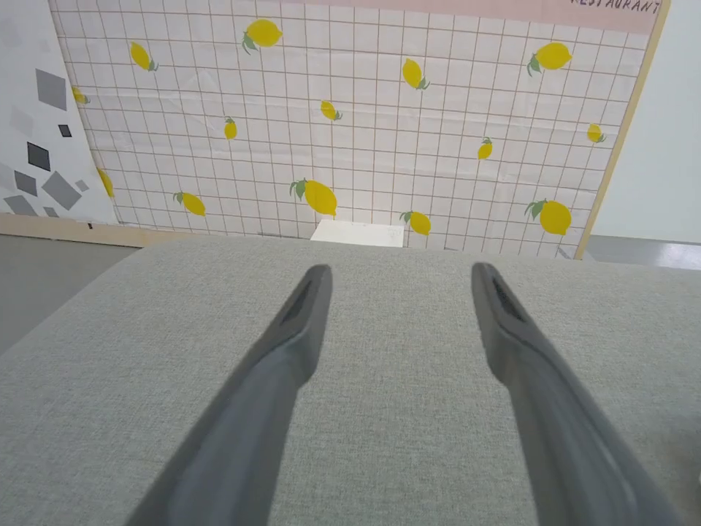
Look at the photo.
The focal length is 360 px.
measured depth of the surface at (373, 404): 22.3 centimeters
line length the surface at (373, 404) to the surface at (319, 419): 3.4 centimeters
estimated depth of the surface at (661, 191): 90.6 centimeters
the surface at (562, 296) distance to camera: 31.4 centimeters
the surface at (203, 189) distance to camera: 93.8 centimeters
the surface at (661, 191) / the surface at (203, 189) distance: 125.3 centimeters
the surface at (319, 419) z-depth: 21.6 centimeters
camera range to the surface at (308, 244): 41.7 centimeters
